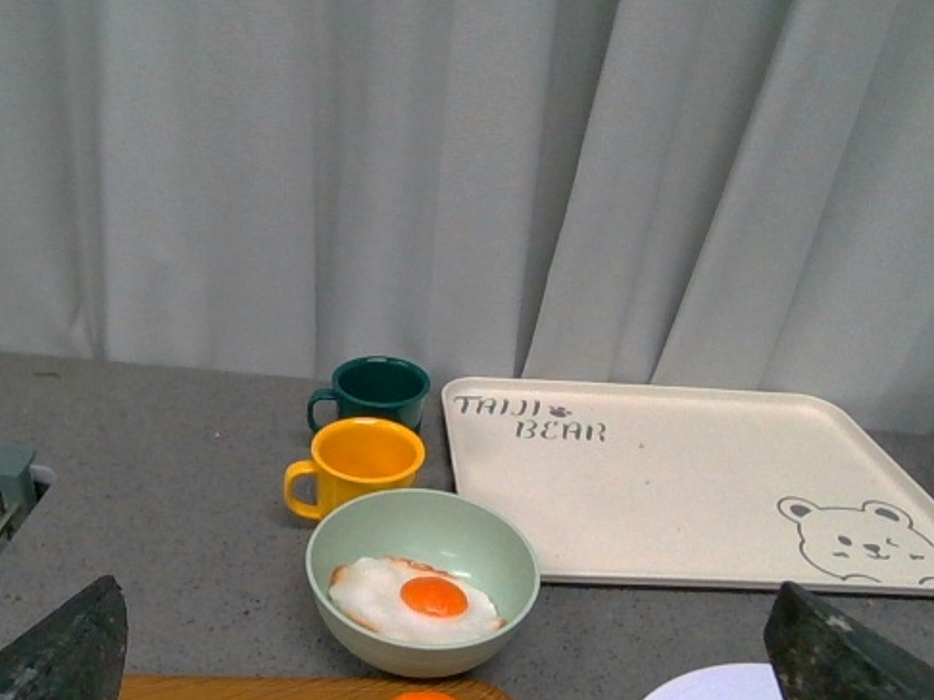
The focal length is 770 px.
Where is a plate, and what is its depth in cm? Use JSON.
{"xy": [671, 487], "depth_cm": 61.4}
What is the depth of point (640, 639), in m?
0.48
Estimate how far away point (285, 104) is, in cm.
60.3
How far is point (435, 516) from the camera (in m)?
0.49
